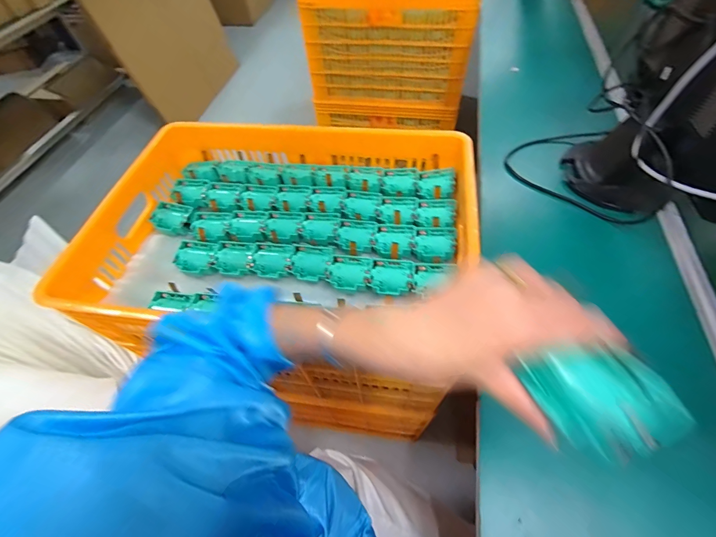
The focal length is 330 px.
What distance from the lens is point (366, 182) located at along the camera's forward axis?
68.7 centimetres

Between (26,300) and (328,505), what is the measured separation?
2.604 ft

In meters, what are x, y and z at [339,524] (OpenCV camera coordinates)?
(-0.026, 0.351, 0.456)

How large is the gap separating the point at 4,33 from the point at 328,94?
1281mm

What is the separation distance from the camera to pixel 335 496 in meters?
0.48

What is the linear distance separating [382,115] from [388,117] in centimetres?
2.8

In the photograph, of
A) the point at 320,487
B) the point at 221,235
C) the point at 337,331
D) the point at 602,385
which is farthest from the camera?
the point at 221,235

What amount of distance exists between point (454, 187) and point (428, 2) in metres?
0.89

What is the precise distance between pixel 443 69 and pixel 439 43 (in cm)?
9.5

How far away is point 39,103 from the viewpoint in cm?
203.4

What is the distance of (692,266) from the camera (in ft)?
1.74

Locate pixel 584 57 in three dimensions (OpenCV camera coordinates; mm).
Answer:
(711, -663, 1046)

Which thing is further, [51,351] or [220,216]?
[51,351]

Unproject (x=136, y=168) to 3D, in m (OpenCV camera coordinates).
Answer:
(-0.445, -0.201, 0.667)

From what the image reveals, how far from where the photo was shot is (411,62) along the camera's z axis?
131.8 centimetres

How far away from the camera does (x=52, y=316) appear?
779 mm

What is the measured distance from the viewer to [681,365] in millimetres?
480

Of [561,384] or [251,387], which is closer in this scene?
[561,384]

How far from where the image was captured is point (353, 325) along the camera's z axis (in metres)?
0.28

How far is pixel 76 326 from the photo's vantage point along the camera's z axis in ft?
2.67

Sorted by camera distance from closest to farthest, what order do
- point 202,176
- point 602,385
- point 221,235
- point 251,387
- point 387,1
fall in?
point 602,385, point 251,387, point 221,235, point 202,176, point 387,1

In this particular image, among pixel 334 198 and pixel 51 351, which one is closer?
pixel 334 198

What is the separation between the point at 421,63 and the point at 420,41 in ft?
0.26
